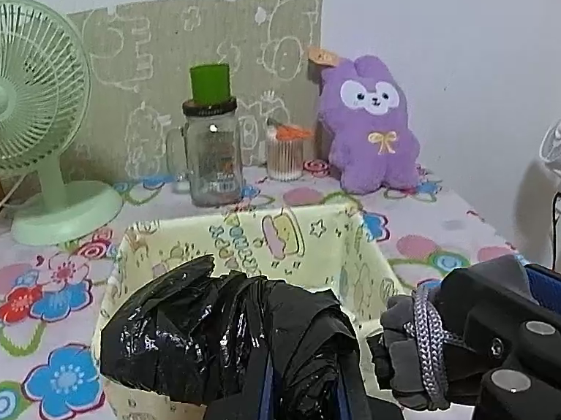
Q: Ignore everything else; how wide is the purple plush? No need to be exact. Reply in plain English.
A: Roughly 125 millimetres.
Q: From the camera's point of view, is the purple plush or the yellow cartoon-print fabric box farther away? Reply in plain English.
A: Looks like the purple plush.
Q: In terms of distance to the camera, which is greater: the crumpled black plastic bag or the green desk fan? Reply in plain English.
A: Probably the green desk fan.
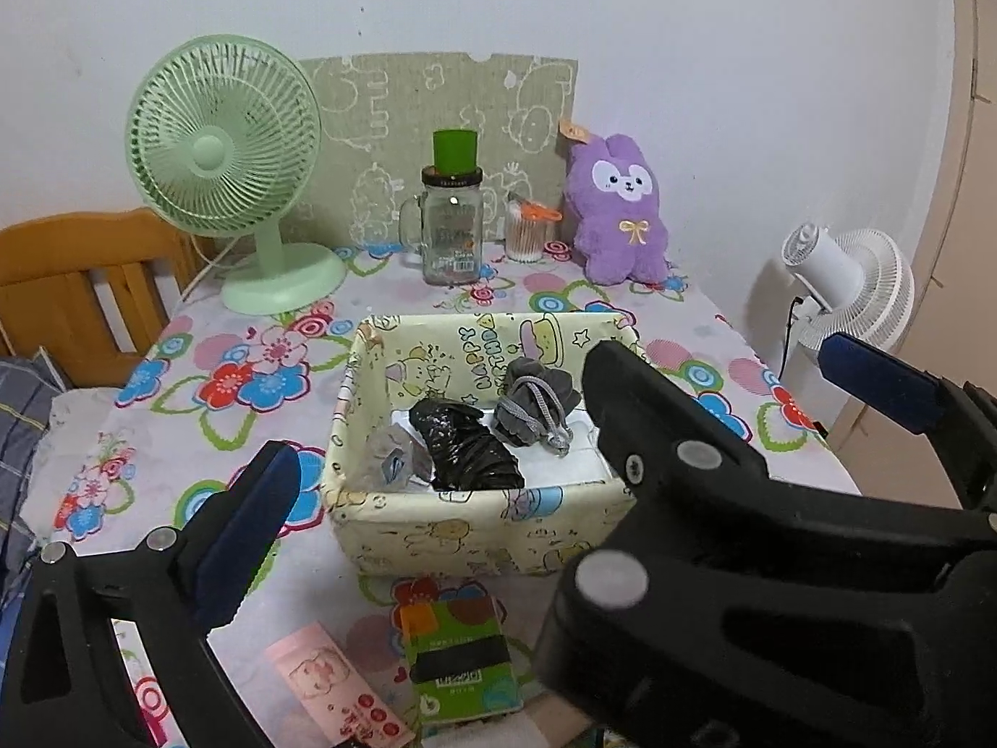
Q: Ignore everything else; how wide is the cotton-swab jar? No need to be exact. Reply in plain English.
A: Roughly 65 millimetres.
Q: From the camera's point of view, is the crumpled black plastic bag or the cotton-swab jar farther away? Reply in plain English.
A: Looks like the cotton-swab jar.
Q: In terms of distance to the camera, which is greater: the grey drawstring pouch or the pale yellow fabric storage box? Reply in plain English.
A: Probably the grey drawstring pouch.
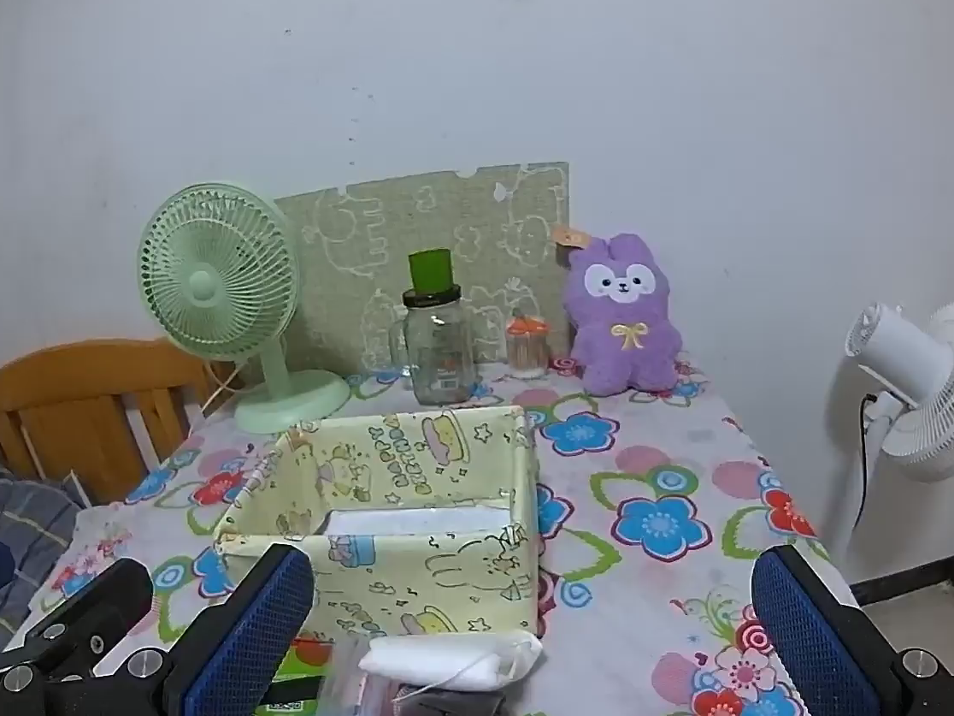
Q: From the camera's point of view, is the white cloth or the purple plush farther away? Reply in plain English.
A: Looks like the purple plush.
